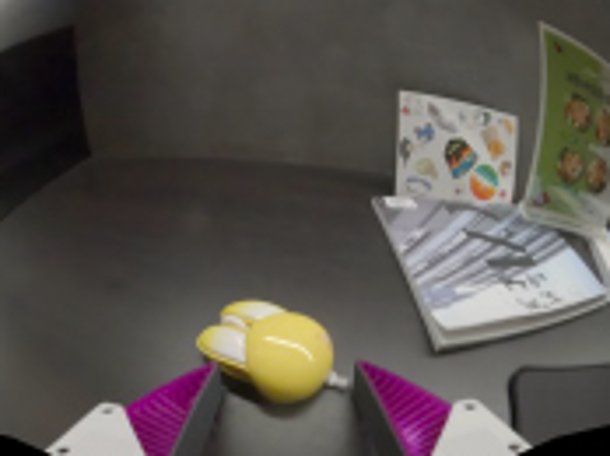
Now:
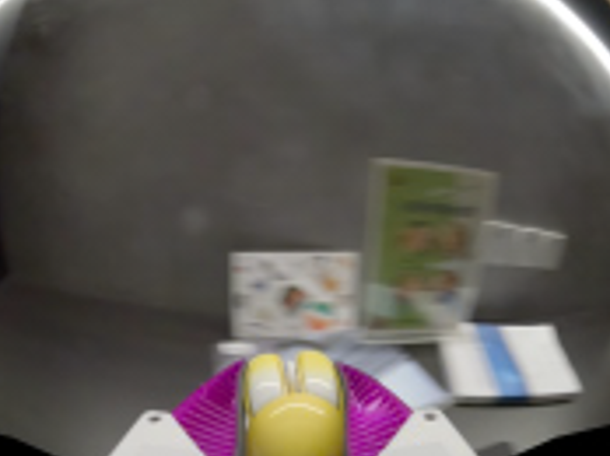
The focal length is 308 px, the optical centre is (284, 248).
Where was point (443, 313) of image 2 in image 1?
[595, 207]
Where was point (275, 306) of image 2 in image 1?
[440, 162]
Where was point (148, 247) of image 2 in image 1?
[283, 90]
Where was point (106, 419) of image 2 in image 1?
[230, 284]
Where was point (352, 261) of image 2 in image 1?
[512, 125]
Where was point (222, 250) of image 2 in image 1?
[377, 95]
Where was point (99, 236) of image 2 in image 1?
[218, 84]
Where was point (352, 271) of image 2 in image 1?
[512, 138]
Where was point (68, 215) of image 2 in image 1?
[176, 67]
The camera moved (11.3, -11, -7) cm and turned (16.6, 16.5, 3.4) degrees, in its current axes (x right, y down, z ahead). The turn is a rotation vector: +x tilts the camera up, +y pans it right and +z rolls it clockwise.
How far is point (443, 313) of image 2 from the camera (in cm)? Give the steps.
In image 1: (595, 207)
Lens distortion: too large to triangulate
Depth by eye ≈ 49.8 cm
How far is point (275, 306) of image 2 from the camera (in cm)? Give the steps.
In image 1: (440, 162)
Lens distortion: too large to triangulate
Depth by eye ≈ 52.2 cm
